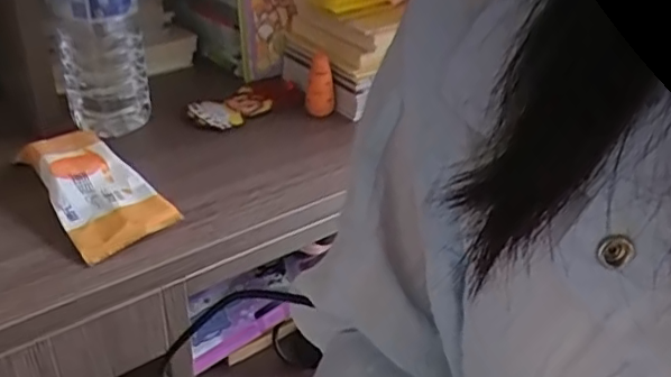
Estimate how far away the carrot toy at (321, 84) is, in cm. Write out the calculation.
Endpoints: (320, 51), (320, 117)
Real span ≈ 6.6 cm
Span in pixels = 117 - 51 = 66 px
Focal length ≈ 640 px
Distance from the camera = focal length · real span / span in pixels = 640 · 6.6 / 66 = 64.0 cm
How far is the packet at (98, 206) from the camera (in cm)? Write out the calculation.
Endpoints: (60, 135), (135, 242)
Real span ≈ 10.0 cm
Span in pixels = √((135 - 60)² + (242 - 135)²) = 131 px
Distance from the camera = focal length · real span / span in pixels = 640 · 10.0 / 131 = 48.9 cm
